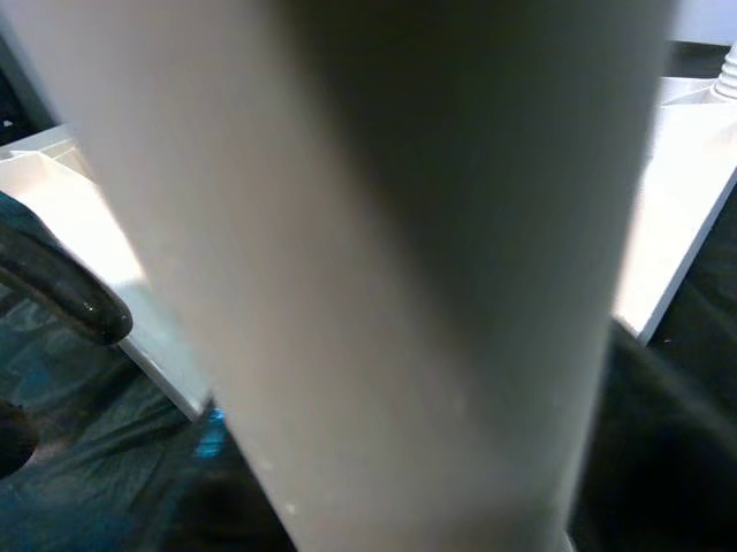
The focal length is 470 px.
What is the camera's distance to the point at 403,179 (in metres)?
0.049

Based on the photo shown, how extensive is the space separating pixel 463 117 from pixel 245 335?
0.039 meters

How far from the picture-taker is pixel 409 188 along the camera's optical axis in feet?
0.160

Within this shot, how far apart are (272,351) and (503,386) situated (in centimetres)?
3.1

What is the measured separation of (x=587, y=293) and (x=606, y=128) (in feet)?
0.066

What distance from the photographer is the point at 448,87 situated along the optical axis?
45 millimetres

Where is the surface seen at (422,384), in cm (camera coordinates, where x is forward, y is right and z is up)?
(6.3, 0.7, -1.5)

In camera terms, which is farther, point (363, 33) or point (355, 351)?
point (355, 351)

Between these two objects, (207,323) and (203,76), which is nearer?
(203,76)

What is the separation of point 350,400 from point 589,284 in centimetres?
3.4

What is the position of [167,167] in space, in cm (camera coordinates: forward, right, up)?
(5.0, -2.2, 1.1)

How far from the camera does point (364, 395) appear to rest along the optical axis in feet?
0.203

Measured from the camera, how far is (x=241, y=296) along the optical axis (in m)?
0.060

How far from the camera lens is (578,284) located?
58 mm

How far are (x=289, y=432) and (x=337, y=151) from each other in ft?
0.127

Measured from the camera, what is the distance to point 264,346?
6.3 centimetres

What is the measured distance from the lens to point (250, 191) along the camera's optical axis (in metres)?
0.055

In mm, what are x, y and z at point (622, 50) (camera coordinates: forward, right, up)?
(49, 27, 23)

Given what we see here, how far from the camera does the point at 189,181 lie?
52 mm
